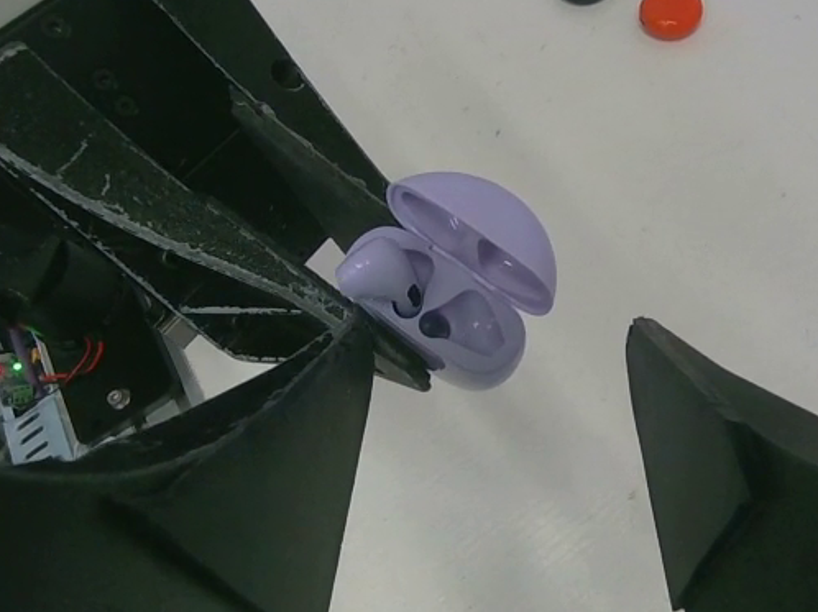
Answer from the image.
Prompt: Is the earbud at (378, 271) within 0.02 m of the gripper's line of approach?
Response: no

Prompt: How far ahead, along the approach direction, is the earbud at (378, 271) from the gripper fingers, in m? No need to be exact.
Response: 0.01

